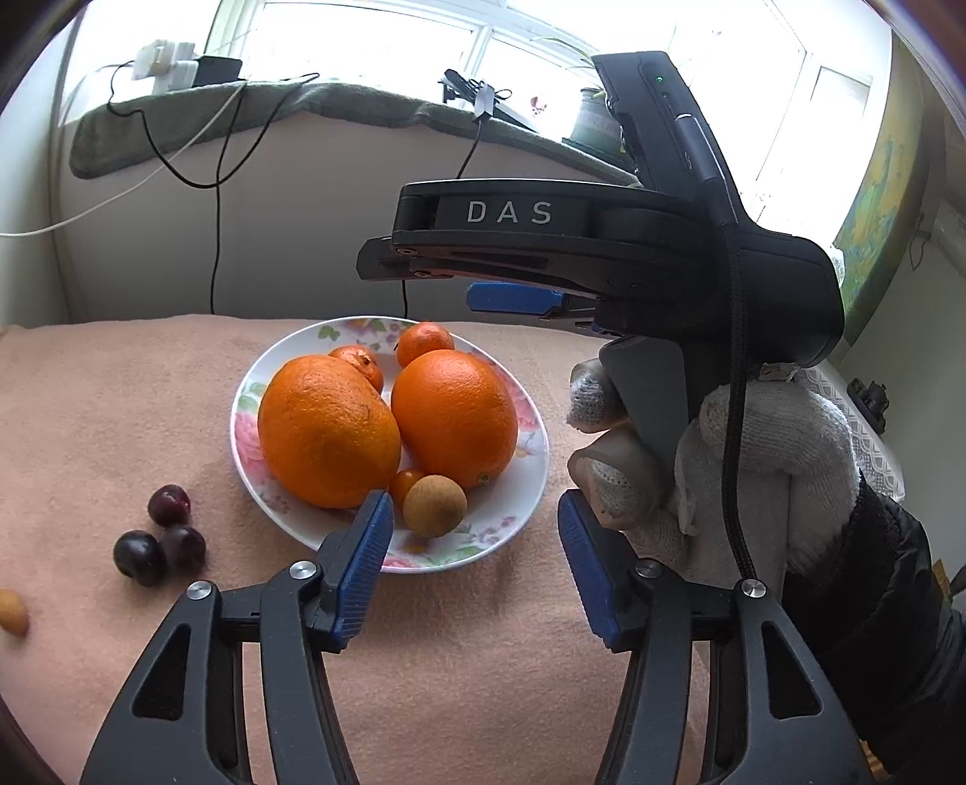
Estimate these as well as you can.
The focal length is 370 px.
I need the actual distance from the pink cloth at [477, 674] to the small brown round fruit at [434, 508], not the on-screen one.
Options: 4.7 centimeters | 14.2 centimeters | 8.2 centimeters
8.2 centimeters
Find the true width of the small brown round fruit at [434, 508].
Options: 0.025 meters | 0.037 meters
0.025 meters
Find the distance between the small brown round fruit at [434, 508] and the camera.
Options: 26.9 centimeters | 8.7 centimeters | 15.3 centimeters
15.3 centimeters
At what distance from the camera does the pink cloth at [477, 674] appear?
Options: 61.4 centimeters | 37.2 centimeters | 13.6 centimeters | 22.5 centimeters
13.6 centimeters
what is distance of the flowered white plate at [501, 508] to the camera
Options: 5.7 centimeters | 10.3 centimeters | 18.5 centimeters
18.5 centimeters
